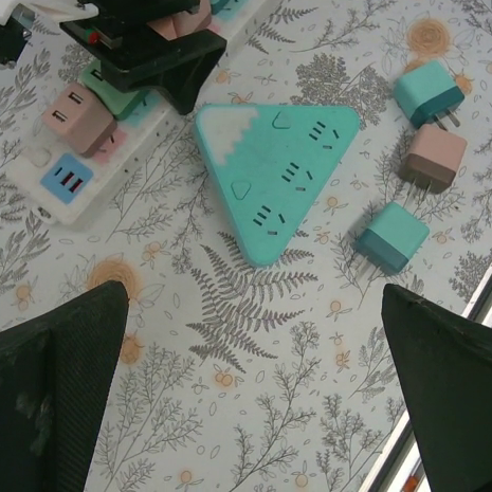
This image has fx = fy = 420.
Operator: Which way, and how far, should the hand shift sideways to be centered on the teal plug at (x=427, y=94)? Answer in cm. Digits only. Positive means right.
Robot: 14.7
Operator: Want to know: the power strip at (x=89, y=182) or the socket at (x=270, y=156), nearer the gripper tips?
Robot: socket
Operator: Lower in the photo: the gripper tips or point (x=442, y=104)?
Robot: The gripper tips
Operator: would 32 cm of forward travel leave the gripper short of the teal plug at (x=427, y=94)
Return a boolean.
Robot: False
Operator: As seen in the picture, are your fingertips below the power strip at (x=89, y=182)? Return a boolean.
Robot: True
